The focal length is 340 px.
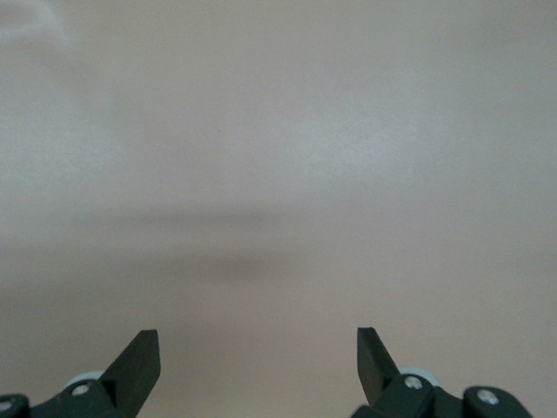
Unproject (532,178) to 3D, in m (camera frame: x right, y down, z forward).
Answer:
(0.438, -0.056, 0.580)

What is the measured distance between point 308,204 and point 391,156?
0.166 m

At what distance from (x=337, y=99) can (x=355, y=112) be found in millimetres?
39

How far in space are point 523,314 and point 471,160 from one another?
0.301 metres

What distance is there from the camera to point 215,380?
64.8 centimetres

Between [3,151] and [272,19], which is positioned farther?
[3,151]

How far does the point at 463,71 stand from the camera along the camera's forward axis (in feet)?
1.851

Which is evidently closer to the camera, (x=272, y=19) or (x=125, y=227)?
(x=272, y=19)

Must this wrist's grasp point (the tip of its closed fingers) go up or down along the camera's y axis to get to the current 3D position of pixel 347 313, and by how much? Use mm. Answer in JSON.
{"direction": "down", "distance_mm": 130}

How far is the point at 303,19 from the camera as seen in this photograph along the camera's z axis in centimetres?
56.5

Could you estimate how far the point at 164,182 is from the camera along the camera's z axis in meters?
0.606

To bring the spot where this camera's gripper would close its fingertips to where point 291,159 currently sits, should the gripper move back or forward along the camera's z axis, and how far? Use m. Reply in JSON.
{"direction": "forward", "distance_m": 0.429}

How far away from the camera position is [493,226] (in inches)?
23.35

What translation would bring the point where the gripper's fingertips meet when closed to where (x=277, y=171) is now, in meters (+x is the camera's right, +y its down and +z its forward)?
(0.005, -0.127, 0.433)

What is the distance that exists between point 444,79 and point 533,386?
1.926 feet

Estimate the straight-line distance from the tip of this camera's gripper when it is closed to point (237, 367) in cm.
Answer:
54.1

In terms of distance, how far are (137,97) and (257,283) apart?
1.296 feet

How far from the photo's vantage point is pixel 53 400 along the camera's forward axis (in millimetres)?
101

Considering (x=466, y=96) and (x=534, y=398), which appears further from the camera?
(x=534, y=398)

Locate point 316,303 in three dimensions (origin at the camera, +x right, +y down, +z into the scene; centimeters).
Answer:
(6.6, 17.2, 62.3)

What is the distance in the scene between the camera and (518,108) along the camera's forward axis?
568 millimetres

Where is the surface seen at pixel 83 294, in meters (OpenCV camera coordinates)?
(-0.376, 0.161, 0.638)

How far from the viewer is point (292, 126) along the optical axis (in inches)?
23.07

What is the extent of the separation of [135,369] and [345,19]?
60.2cm

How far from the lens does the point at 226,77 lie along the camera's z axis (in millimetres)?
580
